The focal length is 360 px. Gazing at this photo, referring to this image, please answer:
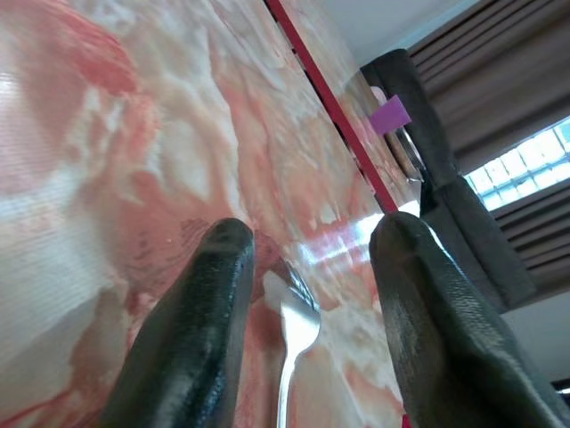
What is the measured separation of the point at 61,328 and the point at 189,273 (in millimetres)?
40

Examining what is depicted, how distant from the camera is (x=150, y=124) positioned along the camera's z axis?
158 millimetres

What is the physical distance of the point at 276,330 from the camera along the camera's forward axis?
0.533ft

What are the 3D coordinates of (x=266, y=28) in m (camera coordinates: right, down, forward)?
(-0.026, -0.212, 0.411)

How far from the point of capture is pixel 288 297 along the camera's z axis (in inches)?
7.20

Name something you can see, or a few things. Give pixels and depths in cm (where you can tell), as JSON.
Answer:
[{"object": "marble table", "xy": [338, 236], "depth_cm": 28.9}, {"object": "blurred window", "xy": [526, 165]}]

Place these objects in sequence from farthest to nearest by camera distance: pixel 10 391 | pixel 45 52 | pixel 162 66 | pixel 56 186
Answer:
pixel 162 66 > pixel 45 52 > pixel 56 186 > pixel 10 391

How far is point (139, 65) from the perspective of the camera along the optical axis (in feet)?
0.563

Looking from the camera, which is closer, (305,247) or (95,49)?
(95,49)

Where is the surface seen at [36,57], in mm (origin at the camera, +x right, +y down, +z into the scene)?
(-87, -54, 124)

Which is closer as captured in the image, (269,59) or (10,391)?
(10,391)

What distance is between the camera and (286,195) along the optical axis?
0.241 metres

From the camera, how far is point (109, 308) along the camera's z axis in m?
0.104

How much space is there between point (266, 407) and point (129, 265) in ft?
0.243

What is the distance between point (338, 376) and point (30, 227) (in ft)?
0.515

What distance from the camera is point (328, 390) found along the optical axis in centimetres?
17.6

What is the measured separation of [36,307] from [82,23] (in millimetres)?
125

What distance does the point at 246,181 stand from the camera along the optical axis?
205 mm
